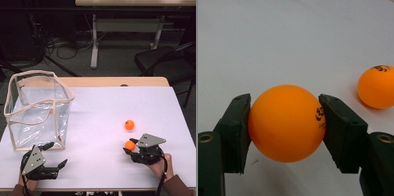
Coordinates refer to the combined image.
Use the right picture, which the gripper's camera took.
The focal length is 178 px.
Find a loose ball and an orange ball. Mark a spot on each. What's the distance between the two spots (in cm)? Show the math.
Loose ball: pixel (382, 87), depth: about 15.0 cm
Orange ball: pixel (285, 122), depth: about 6.8 cm
Offset in the image plane: about 9.1 cm
Depth offset = 15.0 - 6.8 = 8.2 cm
Straight-line distance = sqrt(offset in the image plane^2 + depth offset^2) = sqrt(9.1^2 + 8.2^2) = 12.2 cm
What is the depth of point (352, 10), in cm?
29.6
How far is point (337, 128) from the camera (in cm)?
7.1
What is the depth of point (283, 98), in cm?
7.3
